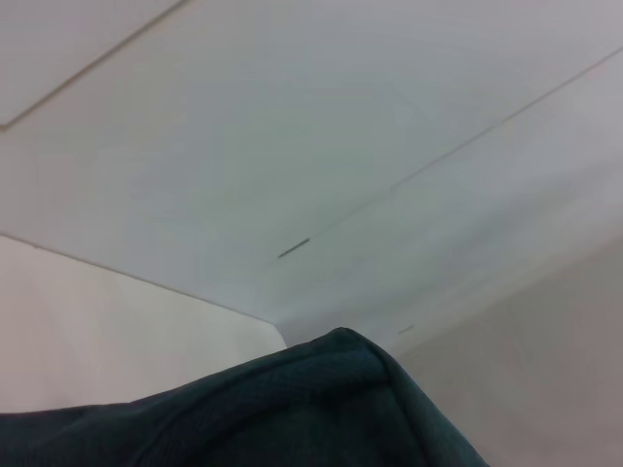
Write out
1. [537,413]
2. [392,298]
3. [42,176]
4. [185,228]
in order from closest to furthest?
[42,176]
[185,228]
[392,298]
[537,413]

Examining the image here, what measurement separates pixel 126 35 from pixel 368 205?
1.284ft

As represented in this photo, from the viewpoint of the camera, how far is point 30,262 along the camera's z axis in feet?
1.474

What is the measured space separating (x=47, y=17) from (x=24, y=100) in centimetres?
5.8

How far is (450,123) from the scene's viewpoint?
0.581 m

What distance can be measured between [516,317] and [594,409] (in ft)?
0.944

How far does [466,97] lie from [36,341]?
1.362 ft

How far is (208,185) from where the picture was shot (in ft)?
1.615

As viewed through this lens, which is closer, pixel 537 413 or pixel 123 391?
pixel 123 391

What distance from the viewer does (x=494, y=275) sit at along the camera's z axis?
1290mm

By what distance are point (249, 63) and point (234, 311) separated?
0.448m

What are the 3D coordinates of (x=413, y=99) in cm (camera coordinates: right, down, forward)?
(9.3, -11.9, 51.4)

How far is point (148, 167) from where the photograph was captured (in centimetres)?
43.6

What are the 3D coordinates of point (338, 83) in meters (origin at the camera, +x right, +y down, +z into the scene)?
(0.025, -0.116, 0.447)

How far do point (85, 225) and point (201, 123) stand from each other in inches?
5.15

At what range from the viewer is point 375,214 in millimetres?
703

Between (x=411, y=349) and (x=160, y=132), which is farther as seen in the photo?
(x=411, y=349)

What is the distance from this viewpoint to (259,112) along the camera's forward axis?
17.17 inches

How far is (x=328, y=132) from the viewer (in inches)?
19.71

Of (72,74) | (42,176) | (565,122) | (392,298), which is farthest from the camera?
(392,298)

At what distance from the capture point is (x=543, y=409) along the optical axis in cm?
154.0

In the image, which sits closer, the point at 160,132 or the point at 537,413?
the point at 160,132

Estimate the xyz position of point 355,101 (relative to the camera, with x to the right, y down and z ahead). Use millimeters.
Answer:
(41, -109, 478)
